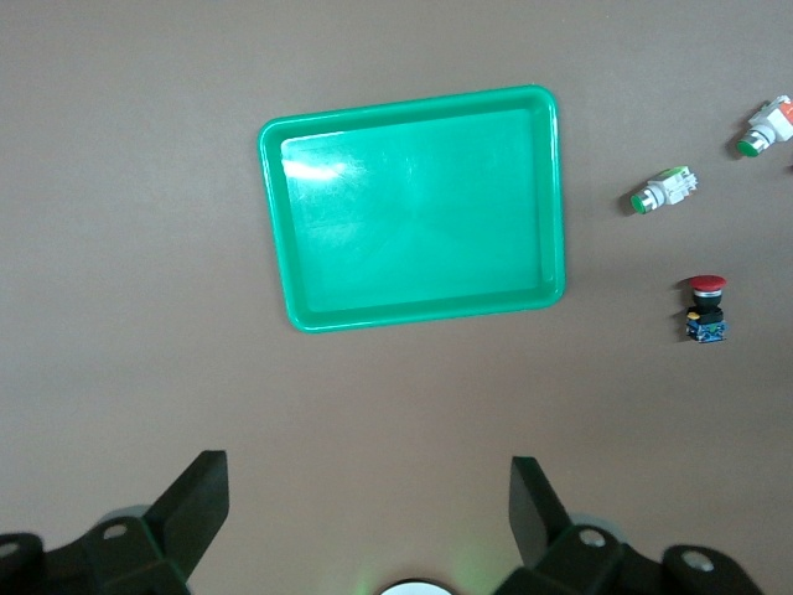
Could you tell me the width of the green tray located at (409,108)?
Looks like 33.9 cm.
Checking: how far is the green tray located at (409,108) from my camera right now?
Approximately 53.1 cm.
